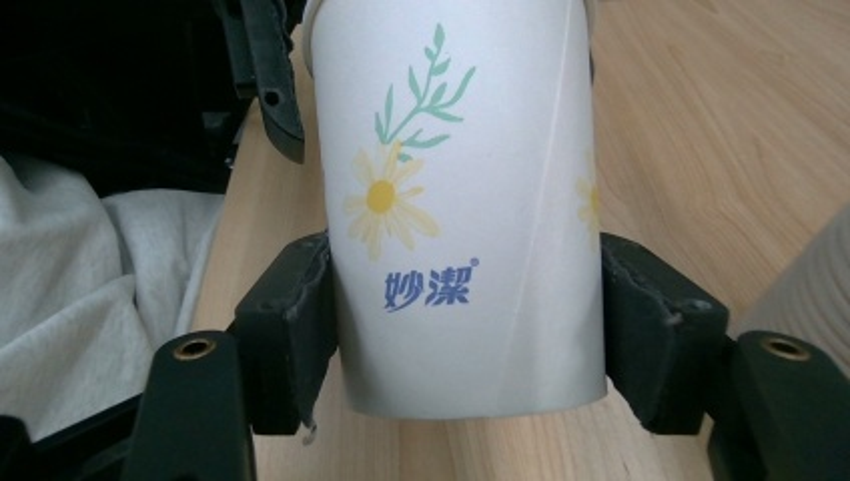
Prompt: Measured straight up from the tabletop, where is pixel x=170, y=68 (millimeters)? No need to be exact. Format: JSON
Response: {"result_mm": 55}

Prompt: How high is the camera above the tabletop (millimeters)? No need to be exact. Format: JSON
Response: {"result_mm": 201}

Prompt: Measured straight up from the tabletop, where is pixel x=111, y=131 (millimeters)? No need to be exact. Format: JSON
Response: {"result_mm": 38}

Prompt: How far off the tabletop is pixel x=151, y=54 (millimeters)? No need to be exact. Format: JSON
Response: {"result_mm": 67}

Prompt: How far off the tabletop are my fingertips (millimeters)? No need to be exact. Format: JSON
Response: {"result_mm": 107}

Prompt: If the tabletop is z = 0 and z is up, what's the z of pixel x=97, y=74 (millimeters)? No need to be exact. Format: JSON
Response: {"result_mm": 66}

